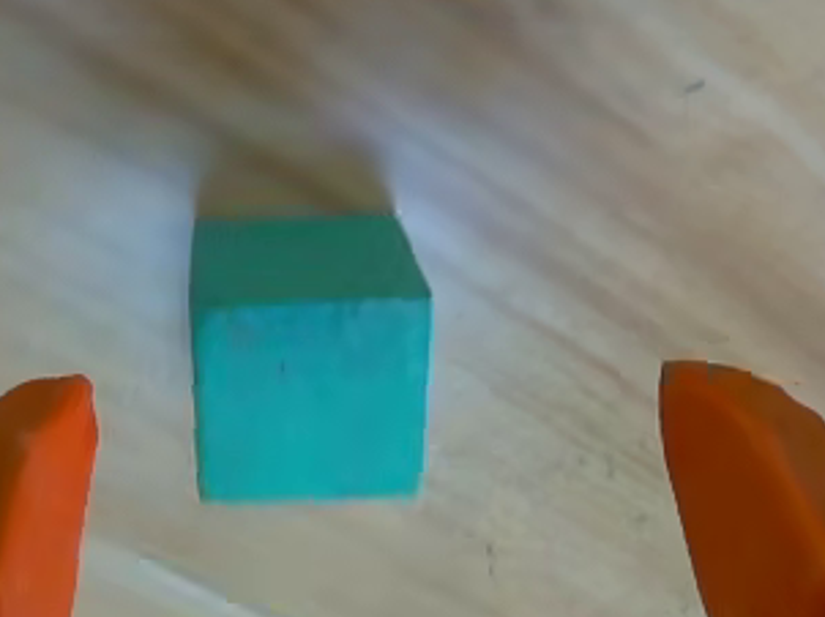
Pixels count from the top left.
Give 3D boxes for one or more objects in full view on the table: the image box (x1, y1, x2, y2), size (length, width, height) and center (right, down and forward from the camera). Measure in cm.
- green cube: [191, 216, 432, 502]; [4.0, 3.9, 4.1]; [-2.0, 0.7, 20.1] cm

